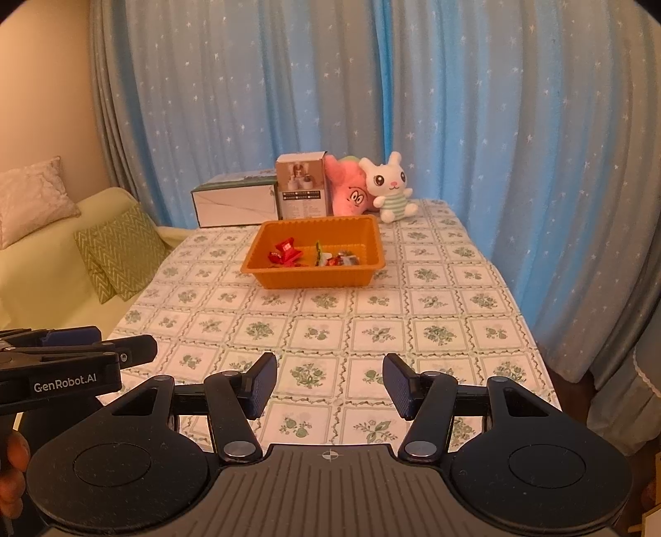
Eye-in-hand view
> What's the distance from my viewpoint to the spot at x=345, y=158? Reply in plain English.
From the viewpoint of this photo, the spot at x=345, y=158 is 33.3 in away.
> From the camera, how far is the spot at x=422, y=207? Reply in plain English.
Relative to the camera, the spot at x=422, y=207 sits at a depth of 35.4 in.
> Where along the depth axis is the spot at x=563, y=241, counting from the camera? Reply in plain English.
The spot at x=563, y=241 has a depth from the camera of 35.9 in.
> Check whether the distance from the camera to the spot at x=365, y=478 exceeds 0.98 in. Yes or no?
yes
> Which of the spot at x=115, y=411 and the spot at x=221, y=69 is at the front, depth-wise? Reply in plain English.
In this photo, of the spot at x=115, y=411 and the spot at x=221, y=69, the one closer to the camera is the spot at x=115, y=411.
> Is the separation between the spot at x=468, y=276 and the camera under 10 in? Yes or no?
no
